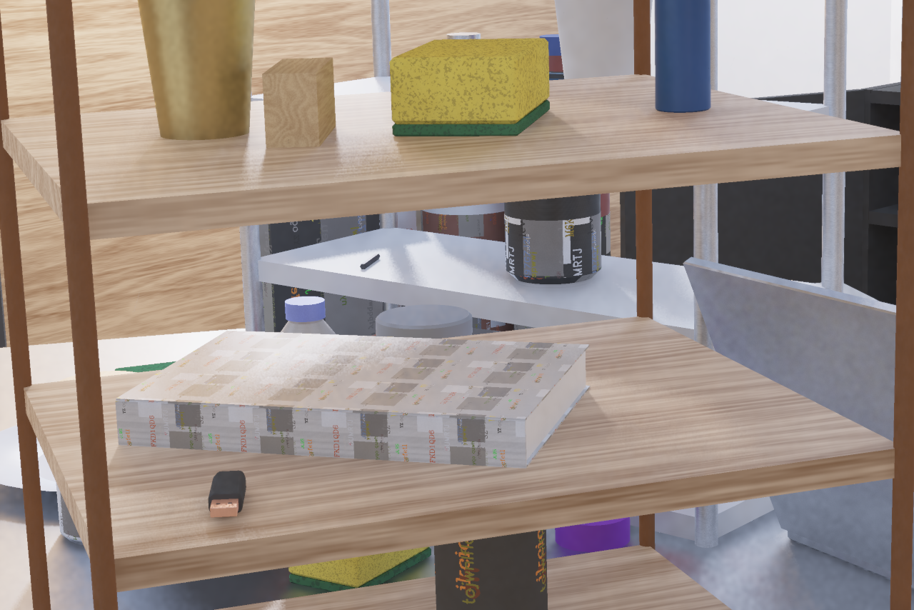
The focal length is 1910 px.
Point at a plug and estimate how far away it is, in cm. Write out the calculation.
Position in the image: (227, 493)
Edge pixels: (209, 493), (244, 493)
Size in pixels = 244 - 209 = 35 px
Real size ≈ 1.6 cm
Distance = focal length · real size / size in pixels = 1910 · 1.6 / 35 = 87.3 cm
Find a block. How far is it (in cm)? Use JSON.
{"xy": [298, 102], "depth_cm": 92.8}
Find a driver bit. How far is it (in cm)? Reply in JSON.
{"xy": [370, 261], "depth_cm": 152.1}
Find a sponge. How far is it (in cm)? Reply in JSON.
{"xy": [470, 87], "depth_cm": 94.5}
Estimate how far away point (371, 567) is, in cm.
124.4
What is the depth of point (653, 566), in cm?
123.1
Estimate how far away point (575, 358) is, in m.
1.036
